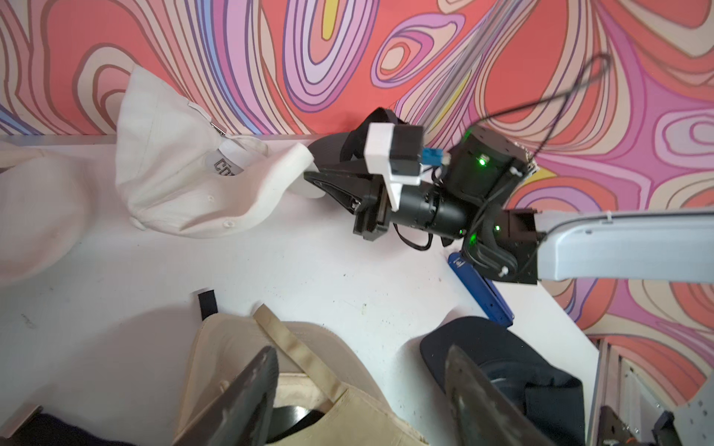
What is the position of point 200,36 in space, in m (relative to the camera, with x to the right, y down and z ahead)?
(-0.224, -0.242, 0.353)

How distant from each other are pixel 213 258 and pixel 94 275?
105 millimetres

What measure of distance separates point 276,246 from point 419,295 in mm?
252

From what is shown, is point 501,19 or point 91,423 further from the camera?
point 501,19

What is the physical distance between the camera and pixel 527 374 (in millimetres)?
348

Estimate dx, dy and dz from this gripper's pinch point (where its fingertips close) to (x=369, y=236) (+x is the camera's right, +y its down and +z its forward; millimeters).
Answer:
(13, -32, 201)

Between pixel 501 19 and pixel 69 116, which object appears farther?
pixel 501 19

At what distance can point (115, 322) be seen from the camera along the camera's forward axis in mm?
239

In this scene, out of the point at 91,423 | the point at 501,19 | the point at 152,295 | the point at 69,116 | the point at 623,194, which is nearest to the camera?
the point at 91,423

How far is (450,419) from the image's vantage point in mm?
330

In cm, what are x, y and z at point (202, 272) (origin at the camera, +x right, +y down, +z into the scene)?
(-18.8, 6.0, 30.0)

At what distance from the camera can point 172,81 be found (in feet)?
1.215

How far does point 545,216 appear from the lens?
286 mm

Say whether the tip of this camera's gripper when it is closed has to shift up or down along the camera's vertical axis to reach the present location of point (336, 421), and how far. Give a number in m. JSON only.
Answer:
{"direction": "down", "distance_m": 0.125}

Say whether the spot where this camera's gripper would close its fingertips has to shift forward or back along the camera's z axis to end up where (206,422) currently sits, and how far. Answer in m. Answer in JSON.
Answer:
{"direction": "back", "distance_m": 0.029}

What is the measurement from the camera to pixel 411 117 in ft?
2.641

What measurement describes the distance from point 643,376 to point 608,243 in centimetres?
62.9

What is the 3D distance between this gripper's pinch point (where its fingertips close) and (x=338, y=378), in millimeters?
189

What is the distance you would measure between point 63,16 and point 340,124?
46.2 centimetres

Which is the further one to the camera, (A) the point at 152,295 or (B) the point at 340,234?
(B) the point at 340,234

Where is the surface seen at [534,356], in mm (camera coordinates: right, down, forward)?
(251, 184, 355)

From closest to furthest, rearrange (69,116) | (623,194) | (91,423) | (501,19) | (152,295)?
(91,423) → (152,295) → (69,116) → (623,194) → (501,19)

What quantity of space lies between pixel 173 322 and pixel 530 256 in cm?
38.5

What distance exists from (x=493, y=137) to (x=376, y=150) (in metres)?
0.135

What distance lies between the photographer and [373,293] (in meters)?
0.394

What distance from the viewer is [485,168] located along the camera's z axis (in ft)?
0.824

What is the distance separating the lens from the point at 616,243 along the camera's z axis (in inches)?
9.59
